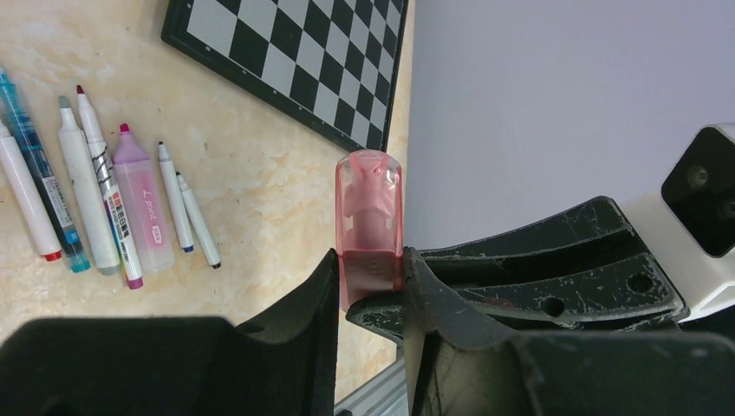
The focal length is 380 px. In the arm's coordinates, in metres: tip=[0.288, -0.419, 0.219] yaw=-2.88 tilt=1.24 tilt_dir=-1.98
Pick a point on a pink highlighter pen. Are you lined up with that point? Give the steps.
Pink highlighter pen: at (133, 165)
Where the gripper would land if lowered vertically: (117, 232)
Gap right in the picture: about 0.008 m
Gap up in the picture: about 0.043 m
Picture right, in the arm's axes = (cos(yaw), sin(yaw)) = (cos(-2.88), sin(-2.88)) = (-0.966, -0.259)
Picture up, in the arm's axes = (-sin(yaw), cos(yaw)) = (0.259, -0.966)
Move = gap right * picture right + gap up * picture up = 0.008 * (-0.966, -0.259) + 0.043 * (0.259, -0.966) = (0.003, -0.044) m
Target = tip + move = (0.288, -0.419) + (0.003, -0.044) = (0.291, -0.463) m
Distance to move = sqrt(0.003^2 + (-0.044)^2) = 0.044 m
Lined up (within 0.02 m)? 0.044 >= 0.02, so no
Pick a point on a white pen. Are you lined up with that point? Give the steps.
White pen: at (190, 203)
Where the gripper would land if lowered vertically: (117, 232)
Gap right in the picture: about 0.053 m
Gap up in the picture: about 0.018 m
Picture right, in the arm's axes = (cos(yaw), sin(yaw)) = (cos(-2.88), sin(-2.88)) = (-0.966, -0.259)
Picture up, in the arm's axes = (-sin(yaw), cos(yaw)) = (0.259, -0.966)
Move = gap right * picture right + gap up * picture up = 0.053 * (-0.966, -0.259) + 0.018 * (0.259, -0.966) = (-0.047, -0.031) m
Target = tip + move = (0.288, -0.419) + (-0.047, -0.031) = (0.241, -0.450) m
Distance to move = sqrt((-0.047)^2 + (-0.031)^2) = 0.056 m
Lined up (within 0.02 m)? 0.056 >= 0.02, so no
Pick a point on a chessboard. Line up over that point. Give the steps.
Chessboard: at (307, 51)
Where the gripper would land if lowered vertically: (117, 232)
Gap right in the picture: about 0.167 m
Gap up in the picture: about 0.168 m
Picture right, in the arm's axes = (cos(yaw), sin(yaw)) = (cos(-2.88), sin(-2.88)) = (-0.966, -0.259)
Picture up, in the arm's axes = (-sin(yaw), cos(yaw)) = (0.259, -0.966)
Move = gap right * picture right + gap up * picture up = 0.167 * (-0.966, -0.259) + 0.168 * (0.259, -0.966) = (-0.118, -0.206) m
Target = tip + move = (0.288, -0.419) + (-0.118, -0.206) = (0.170, -0.625) m
Distance to move = sqrt((-0.118)^2 + (-0.206)^2) = 0.237 m
Lined up already (within 0.02 m)? 0.237 >= 0.02, so no
